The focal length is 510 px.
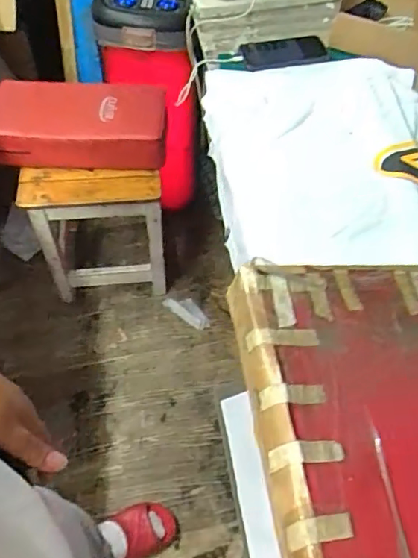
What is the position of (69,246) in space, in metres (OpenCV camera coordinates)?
(-0.445, -0.105, 1.652)

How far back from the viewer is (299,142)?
83.0cm

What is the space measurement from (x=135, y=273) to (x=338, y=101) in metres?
0.79

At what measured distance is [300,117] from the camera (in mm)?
846

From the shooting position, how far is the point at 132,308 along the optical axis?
1.54 metres

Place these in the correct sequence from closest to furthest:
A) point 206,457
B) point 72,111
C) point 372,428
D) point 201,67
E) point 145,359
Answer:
point 372,428
point 201,67
point 72,111
point 206,457
point 145,359

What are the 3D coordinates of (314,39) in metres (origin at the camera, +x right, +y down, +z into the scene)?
(0.206, -0.471, 0.974)

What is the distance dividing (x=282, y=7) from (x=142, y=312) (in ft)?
2.98

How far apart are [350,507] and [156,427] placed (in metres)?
1.15

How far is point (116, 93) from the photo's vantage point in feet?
3.92

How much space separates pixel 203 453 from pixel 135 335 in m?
0.38

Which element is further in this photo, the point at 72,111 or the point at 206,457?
the point at 206,457

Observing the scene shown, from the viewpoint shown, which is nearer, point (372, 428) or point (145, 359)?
point (372, 428)

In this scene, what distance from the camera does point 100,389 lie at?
1.43 meters

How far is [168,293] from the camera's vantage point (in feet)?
5.13

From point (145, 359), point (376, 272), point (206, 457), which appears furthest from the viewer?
point (145, 359)

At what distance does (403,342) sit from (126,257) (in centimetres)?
136.2

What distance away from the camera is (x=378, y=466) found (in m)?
0.30

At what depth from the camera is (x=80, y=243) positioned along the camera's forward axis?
5.414 ft

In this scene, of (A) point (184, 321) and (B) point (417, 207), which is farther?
(A) point (184, 321)

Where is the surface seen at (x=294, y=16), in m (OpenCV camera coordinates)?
(0.178, -0.547, 1.028)

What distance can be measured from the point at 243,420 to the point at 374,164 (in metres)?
0.49

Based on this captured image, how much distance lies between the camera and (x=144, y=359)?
1.47 meters
